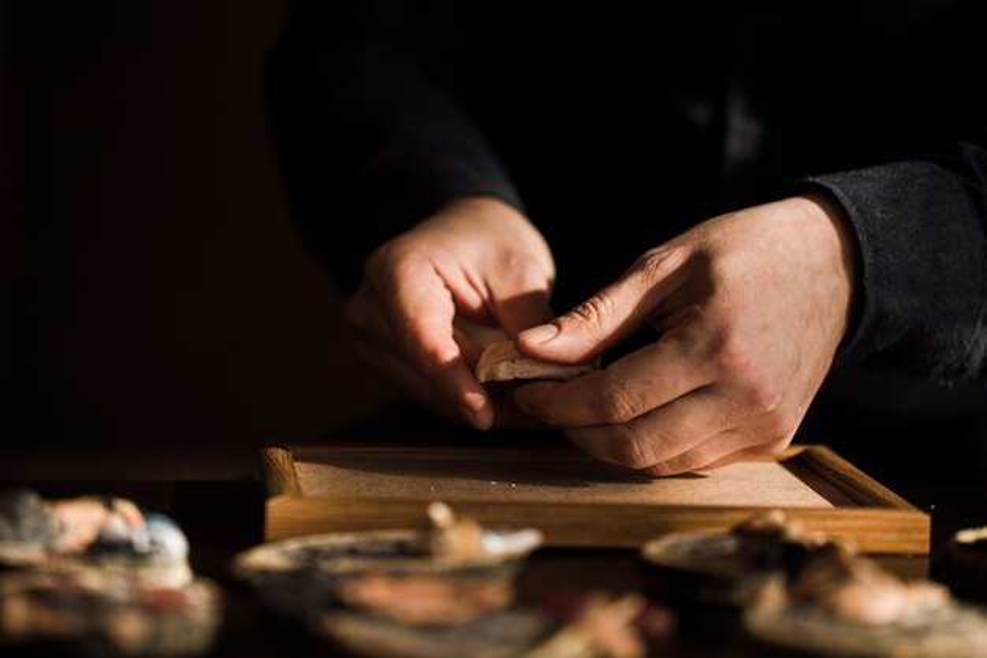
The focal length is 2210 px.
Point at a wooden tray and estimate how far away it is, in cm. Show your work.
Pixel: (576, 494)
Opposite edges: (264, 480), (926, 518)
Size in the image = sqrt((926 - 264)^2 + (518 - 480)^2) = 663 px
Real size ≈ 29.0 cm
Distance = focal length * real size / size in the image = 2210 * 29.0 / 663 = 96.7 cm
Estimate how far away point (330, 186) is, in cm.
136.0
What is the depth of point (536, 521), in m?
0.890
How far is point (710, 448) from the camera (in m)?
1.006
